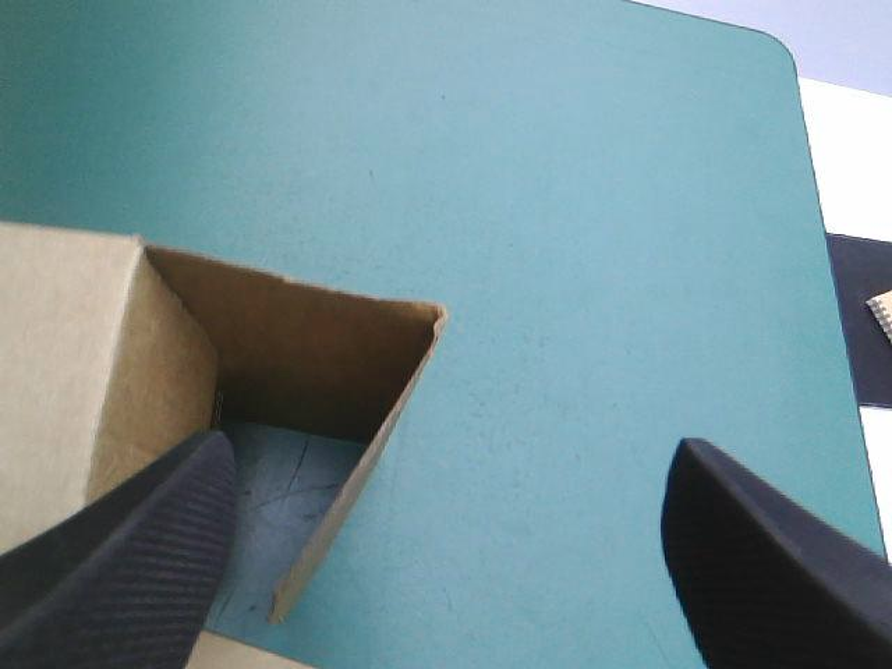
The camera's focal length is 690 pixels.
### In the photo, does the teal-green cover @ (577, 173) appear to the left of the hand? Write 1 for yes and 0 for no.
0

### Would the teal-green cover @ (577, 173) remain out ahead of the end effector after it moves 200 millimeters forward? Write 1 for yes and 0 for no.
1

